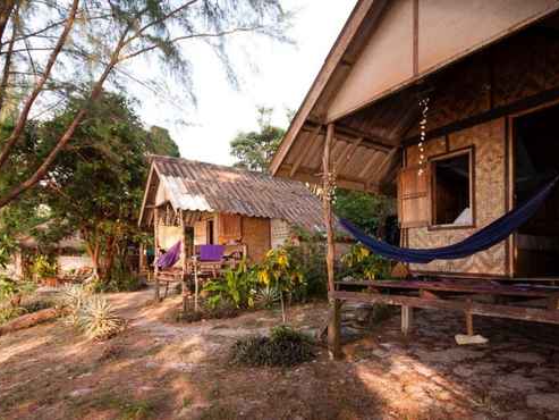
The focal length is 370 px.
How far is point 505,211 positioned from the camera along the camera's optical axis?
4342 mm

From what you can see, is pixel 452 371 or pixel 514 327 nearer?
pixel 452 371

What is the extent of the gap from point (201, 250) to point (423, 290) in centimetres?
573

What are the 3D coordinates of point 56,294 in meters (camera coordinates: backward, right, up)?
(-11.22, -6.34, -2.41)

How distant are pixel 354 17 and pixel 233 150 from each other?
1941cm

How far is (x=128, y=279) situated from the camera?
1239 centimetres

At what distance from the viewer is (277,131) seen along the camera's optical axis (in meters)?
21.2

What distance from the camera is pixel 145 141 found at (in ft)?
28.5

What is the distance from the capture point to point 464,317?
5545mm

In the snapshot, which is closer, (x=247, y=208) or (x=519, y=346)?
(x=519, y=346)

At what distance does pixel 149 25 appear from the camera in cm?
715

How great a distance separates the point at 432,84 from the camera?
16.6 ft

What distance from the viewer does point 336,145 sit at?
529 centimetres

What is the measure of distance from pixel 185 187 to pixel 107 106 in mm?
2471

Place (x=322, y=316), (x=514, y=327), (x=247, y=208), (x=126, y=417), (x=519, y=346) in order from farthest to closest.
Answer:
(x=247, y=208), (x=322, y=316), (x=514, y=327), (x=519, y=346), (x=126, y=417)

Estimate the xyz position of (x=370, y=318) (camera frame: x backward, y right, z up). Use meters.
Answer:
(-5.81, 1.44, -1.71)

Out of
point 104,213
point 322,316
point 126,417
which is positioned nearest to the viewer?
point 126,417

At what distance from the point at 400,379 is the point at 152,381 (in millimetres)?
2572

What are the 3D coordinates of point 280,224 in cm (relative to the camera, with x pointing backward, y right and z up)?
(-1104, 6, -42)

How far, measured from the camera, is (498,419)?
8.48 ft

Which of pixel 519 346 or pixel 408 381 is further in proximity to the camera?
pixel 519 346

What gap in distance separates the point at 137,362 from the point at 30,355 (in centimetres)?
208

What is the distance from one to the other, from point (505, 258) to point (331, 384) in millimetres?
2585
